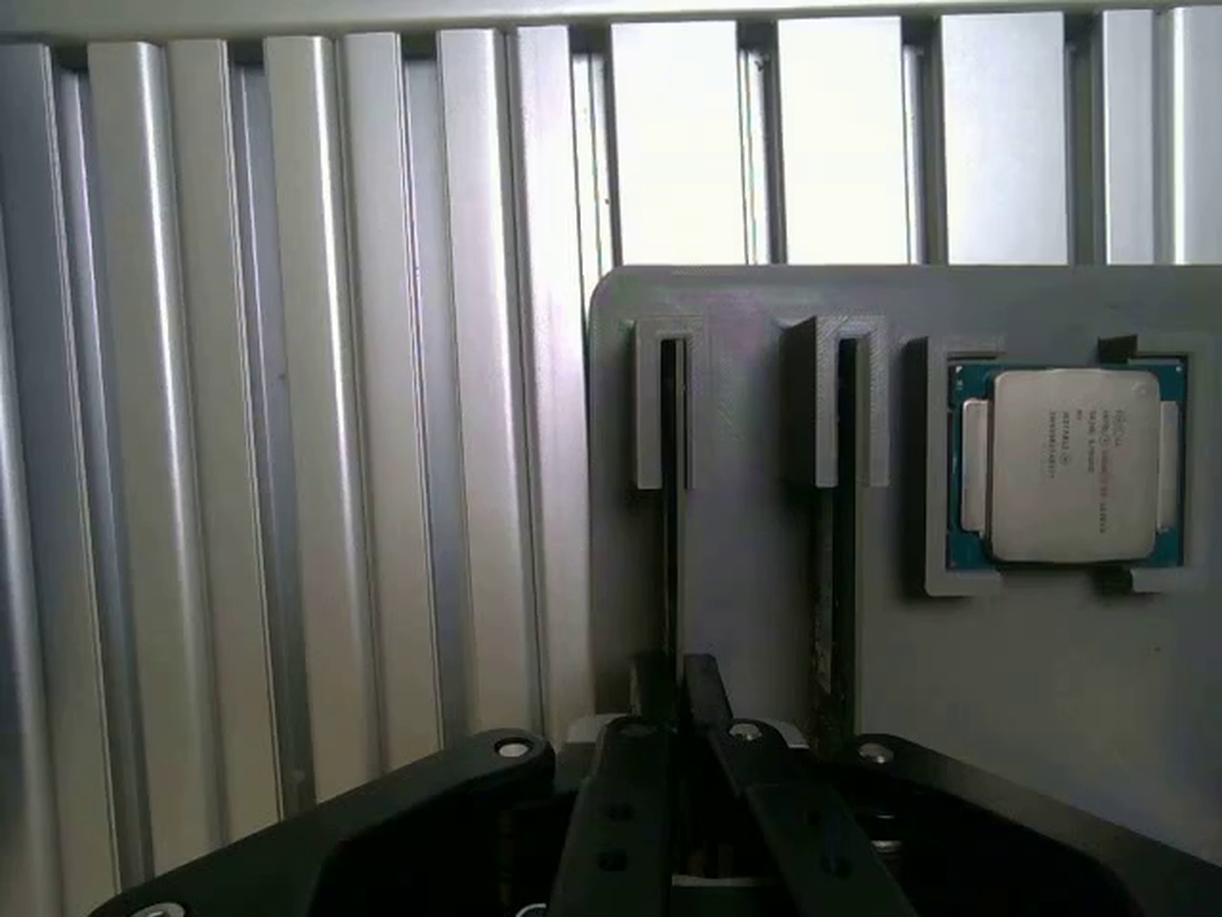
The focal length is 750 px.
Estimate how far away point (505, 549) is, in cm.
18.0
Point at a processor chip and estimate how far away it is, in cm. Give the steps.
Position in the image: (1075, 430)
Endpoints: (1072, 563), (1076, 370)
Size in pixels = √((1076 - 1072)² + (563 - 370)²) = 193 px
Physical size ≈ 4.2 cm
Depth = focal length · physical size / size in pixels = 750 · 4.2 / 193 = 16.3 cm
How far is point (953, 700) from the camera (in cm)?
17.6
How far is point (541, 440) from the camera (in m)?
0.179
